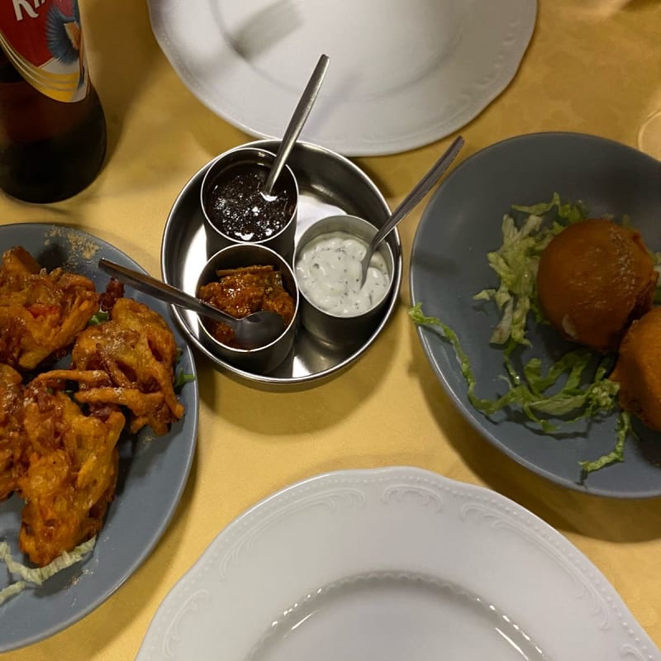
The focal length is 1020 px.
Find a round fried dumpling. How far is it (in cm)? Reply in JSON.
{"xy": [595, 282], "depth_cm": 50.8}
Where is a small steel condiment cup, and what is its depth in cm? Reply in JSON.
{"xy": [328, 319], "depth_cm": 50.7}
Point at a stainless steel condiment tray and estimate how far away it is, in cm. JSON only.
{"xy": [315, 204], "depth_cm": 56.6}
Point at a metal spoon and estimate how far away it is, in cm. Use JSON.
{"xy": [169, 294], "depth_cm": 47.6}
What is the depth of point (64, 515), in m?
0.456
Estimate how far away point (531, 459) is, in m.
0.497
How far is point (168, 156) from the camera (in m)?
0.567
